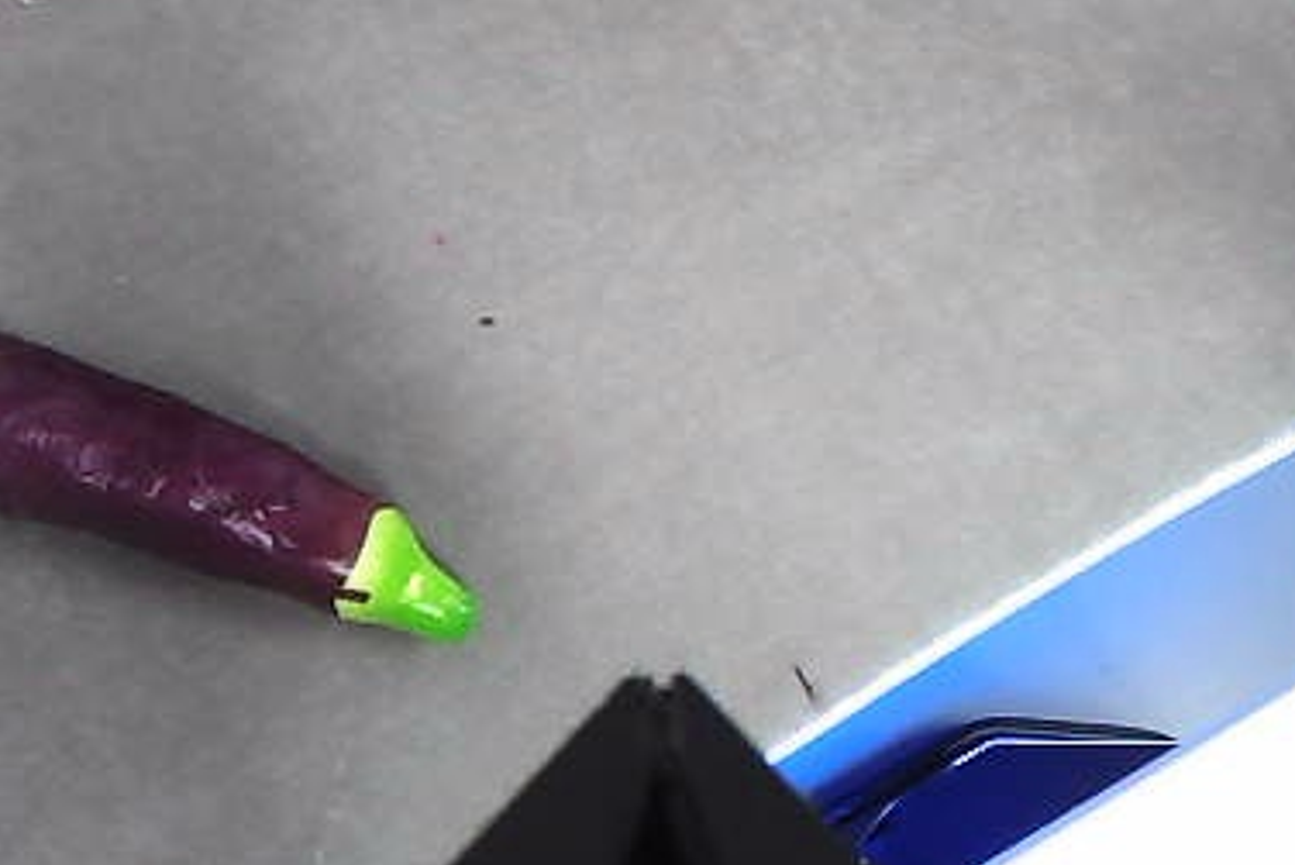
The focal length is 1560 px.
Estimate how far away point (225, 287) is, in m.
0.379
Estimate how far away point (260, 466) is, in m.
0.327
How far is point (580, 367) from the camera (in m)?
0.383
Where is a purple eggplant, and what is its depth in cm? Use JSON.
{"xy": [49, 442], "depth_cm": 31.7}
